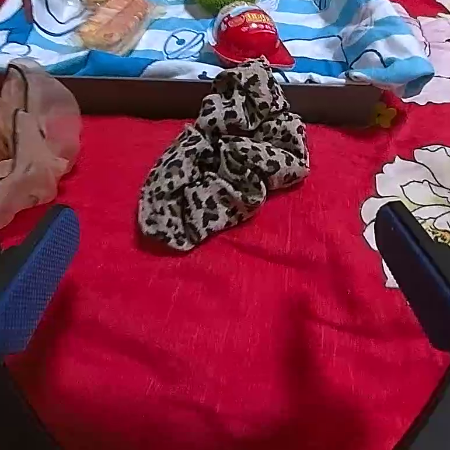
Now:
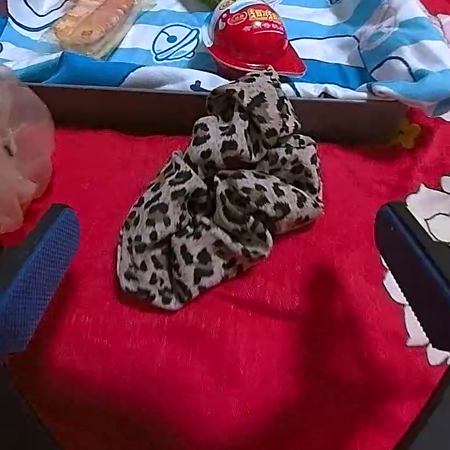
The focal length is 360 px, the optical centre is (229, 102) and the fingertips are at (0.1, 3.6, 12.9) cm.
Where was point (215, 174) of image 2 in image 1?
[220, 138]
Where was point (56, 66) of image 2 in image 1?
[83, 62]
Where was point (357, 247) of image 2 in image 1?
[340, 204]
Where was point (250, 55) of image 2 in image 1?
[248, 51]
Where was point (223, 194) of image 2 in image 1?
[225, 151]
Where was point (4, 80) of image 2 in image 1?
[34, 74]
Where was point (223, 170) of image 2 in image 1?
[225, 135]
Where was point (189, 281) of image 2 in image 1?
[199, 223]
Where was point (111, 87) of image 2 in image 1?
[131, 78]
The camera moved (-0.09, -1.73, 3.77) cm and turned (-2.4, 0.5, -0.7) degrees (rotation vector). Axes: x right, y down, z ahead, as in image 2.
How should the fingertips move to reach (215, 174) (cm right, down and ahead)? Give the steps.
In image 1: (220, 138)
Lens distortion: small
Without the rotation = (220, 138) rotated by (2.4, -0.5, 0.7) degrees = (217, 123)
Shift in y = 123 - 174 = -51 px
Pixels from centre = 123 - 102 = 21 px
Depth = (focal length · move down - pixels from centre · move ahead) / shift = (360 · (-1.73) - 21 · 3.77) / (-51) = (-622.8 - 79.17) / (-51) = -701.97 / (-51) = 13.8 cm
Right of the camera = (x - centre x) · depth / focal length = (215 - 229) · 13.8 / 360 = -0.5 cm
Down from the camera = (y - centre y) · depth / focal length = (174 - 102) · 13.8 / 360 = 2.8 cm
From the fingertips = (right, down, depth) - fingertips = (-0.5, 2.8, 13.8) - (0.1, 3.6, 12.9) = (-0.6, -0.8, 0.9) cm
Between the fingers? maybe
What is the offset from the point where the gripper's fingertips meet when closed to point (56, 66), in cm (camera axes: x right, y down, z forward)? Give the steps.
In image 1: (83, 62)
Lens distortion: too large to triangulate
Depth by eye ≈ 18.9 cm
Right of the camera ≈ -10.0 cm
Down from the camera ≈ -2.0 cm
From the fingertips = (right, down, depth) - fingertips = (-10.0, -2.0, 18.9) - (0.1, 3.6, 12.9) = (-10.1, -5.6, 6.0) cm
Between the fingers? no
